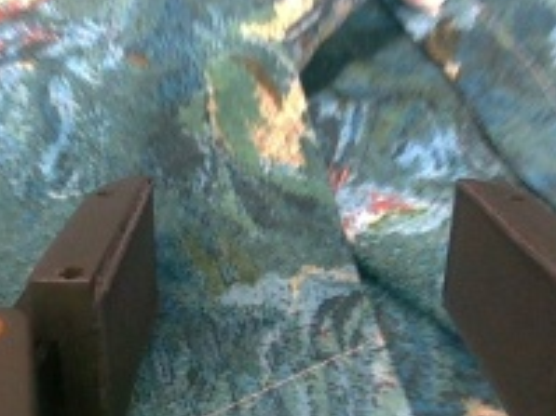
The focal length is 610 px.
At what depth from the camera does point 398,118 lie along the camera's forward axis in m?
0.141

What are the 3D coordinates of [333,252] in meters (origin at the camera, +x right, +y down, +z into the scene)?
(0.011, 0.009, 0.118)

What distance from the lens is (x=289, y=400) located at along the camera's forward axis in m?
0.107

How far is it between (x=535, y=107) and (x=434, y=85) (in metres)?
0.023

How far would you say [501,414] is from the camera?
0.109 meters

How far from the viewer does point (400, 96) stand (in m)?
0.144

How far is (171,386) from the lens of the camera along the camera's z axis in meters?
0.104

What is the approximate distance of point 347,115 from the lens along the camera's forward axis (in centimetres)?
14.1

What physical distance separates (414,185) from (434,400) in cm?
4.5

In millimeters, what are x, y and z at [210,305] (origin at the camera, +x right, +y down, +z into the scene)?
(-12, 18, 111)

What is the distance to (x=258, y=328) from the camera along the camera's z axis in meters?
0.111

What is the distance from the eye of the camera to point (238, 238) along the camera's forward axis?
0.116m

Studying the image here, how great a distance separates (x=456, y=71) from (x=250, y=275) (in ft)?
0.244

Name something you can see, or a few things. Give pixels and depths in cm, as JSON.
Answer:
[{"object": "shirt", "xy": [272, 283], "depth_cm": 11.4}]

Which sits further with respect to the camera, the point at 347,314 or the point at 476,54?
the point at 476,54

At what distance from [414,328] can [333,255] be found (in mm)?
20
